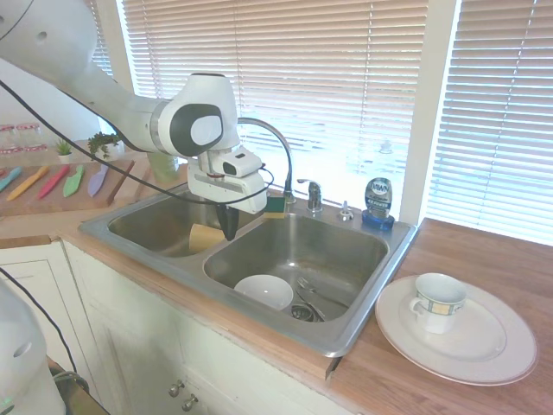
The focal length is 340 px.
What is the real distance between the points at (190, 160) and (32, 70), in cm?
37.9
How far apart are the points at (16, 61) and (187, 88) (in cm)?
24.8
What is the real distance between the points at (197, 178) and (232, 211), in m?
0.106
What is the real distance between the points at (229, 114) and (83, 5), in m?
0.278
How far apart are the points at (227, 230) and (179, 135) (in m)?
0.274
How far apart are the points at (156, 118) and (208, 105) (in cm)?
8.7
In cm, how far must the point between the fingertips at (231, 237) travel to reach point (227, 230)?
2.8
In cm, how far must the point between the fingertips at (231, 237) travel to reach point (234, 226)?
3.7
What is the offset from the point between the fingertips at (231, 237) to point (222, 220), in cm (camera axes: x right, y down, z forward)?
-1.6, -3.8, -2.4
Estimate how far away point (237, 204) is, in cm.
67.7
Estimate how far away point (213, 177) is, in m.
0.670
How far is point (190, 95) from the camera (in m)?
0.558
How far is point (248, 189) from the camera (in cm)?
63.1
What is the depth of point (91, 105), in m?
0.520
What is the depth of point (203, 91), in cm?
57.1
